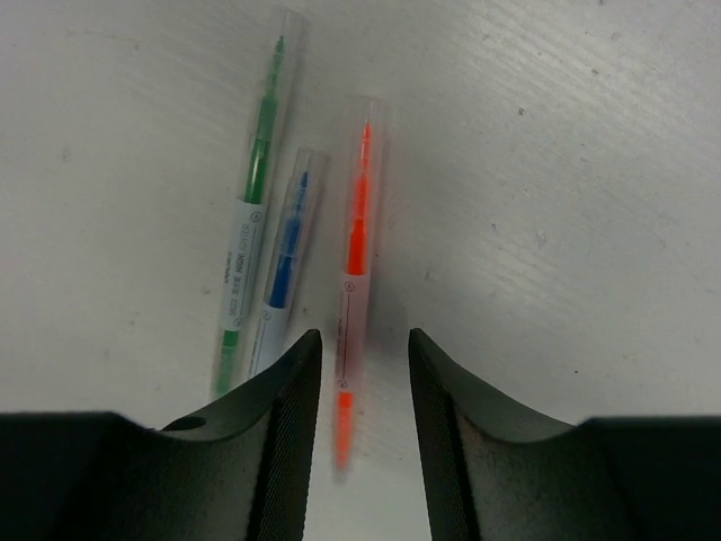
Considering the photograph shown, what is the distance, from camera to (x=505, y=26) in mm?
111

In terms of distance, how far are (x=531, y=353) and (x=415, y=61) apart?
0.333 ft

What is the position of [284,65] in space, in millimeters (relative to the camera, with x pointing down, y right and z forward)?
(-58, -23, 120)

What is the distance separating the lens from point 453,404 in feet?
0.280

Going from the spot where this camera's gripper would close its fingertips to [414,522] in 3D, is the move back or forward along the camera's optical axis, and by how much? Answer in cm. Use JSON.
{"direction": "forward", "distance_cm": 5.1}

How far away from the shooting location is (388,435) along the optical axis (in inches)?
7.00

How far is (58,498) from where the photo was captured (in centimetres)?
3.1

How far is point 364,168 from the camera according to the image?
5.12 inches

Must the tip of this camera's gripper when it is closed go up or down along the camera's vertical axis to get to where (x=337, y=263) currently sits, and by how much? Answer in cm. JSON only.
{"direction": "up", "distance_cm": 2.3}

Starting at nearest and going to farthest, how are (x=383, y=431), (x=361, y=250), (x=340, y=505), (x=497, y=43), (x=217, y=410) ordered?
(x=217, y=410) < (x=497, y=43) < (x=361, y=250) < (x=383, y=431) < (x=340, y=505)

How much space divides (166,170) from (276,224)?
3.7cm

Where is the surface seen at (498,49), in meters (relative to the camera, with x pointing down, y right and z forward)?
(-0.059, 0.033, 0.113)

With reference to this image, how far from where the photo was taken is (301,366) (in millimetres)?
110

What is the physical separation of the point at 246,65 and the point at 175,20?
0.021 meters

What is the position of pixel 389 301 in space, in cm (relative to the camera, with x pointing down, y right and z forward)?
(0.8, 0.7, 15.0)

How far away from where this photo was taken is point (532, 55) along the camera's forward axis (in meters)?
0.113

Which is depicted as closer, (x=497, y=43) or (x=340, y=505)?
(x=497, y=43)

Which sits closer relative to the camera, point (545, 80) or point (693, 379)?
point (545, 80)

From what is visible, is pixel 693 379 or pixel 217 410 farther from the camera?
pixel 693 379

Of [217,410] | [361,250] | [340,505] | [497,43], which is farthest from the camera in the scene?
[340,505]

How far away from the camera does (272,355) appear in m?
0.163

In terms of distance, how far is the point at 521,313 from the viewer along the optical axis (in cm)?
14.7

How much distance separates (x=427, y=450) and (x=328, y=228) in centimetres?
7.1

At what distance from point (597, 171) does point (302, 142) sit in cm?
8.5

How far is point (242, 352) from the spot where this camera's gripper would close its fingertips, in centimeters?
4.9

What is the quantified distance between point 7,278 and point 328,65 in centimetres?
14.2

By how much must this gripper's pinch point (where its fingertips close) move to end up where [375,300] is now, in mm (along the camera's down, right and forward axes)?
(-10, 3, 1)
